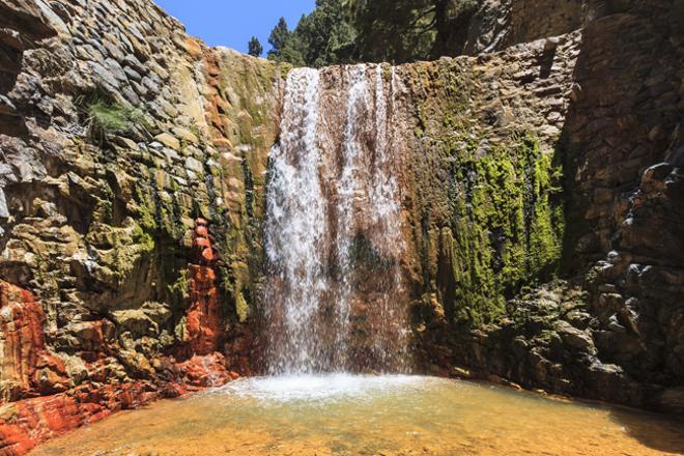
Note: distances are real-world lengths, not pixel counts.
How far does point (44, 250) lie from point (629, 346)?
8336mm

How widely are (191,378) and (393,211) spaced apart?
5.18 m

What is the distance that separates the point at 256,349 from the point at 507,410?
468 centimetres

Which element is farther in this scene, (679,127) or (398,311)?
(398,311)

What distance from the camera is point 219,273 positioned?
8.12 m

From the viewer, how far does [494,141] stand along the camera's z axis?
923 cm

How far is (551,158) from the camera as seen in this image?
8578 millimetres

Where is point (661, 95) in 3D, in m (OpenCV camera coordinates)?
(5.37, -2.22, 7.20)

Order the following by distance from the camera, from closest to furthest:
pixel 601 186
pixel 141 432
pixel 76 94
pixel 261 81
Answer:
pixel 141 432 → pixel 76 94 → pixel 601 186 → pixel 261 81

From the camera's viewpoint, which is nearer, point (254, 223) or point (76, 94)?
point (76, 94)

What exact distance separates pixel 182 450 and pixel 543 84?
9.41 meters

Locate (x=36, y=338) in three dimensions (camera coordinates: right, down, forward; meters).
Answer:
(-3.66, 1.32, 5.14)

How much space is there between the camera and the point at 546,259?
26.3ft

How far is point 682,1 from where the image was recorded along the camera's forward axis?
24.0ft

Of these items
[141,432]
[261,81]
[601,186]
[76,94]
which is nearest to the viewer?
[141,432]

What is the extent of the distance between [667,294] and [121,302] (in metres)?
7.96

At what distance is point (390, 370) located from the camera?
8586 millimetres

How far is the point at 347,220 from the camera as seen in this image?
951 centimetres

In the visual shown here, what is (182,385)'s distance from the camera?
7.03 metres

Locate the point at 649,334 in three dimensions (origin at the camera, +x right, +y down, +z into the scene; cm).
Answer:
(449, 155, 626)

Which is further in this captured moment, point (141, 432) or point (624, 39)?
point (624, 39)

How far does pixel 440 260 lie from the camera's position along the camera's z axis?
29.1 feet

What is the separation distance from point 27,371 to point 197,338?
2850mm
